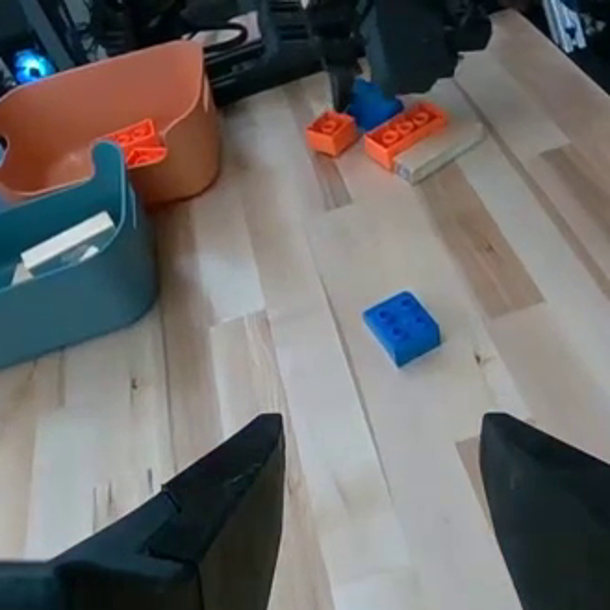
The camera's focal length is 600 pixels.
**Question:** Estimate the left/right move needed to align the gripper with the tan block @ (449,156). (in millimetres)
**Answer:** Just about 89 mm to the right.

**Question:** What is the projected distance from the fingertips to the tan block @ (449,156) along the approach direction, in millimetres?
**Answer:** Estimated 418 mm.

